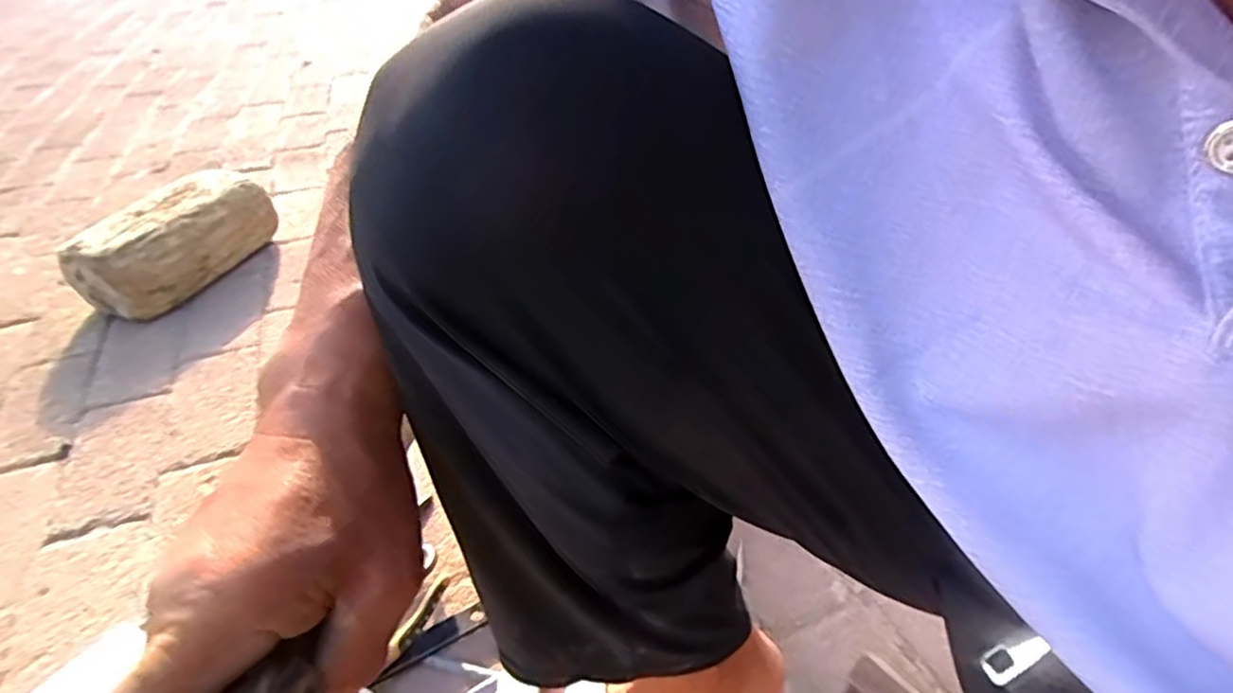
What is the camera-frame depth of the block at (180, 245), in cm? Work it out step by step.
Edges: (78, 293), (266, 190)
Actual size across the view ≈ 32.5 cm
Apparent size = √((266 − 78)² + (293 − 190)²) = 214 px
Focal length ≈ 690 px
Distance = focal length × actual size / apparent size = 690 × 32.5 / 214 = 104.8 cm
